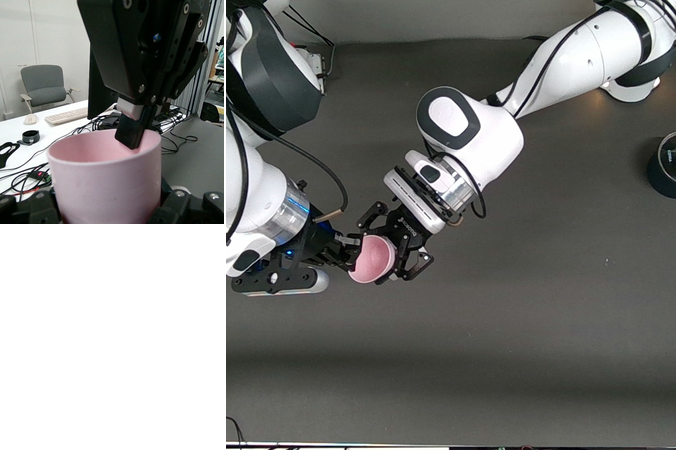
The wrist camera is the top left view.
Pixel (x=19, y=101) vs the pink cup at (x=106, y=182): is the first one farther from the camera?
yes
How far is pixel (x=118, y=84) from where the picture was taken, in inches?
approx. 4.8 inches
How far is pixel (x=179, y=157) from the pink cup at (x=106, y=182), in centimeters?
approx. 77.3 centimeters
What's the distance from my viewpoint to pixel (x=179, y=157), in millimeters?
approx. 777 millimeters
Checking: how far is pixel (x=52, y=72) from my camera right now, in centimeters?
approx. 214.0 centimeters
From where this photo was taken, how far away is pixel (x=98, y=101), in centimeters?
approx. 79.9 centimeters
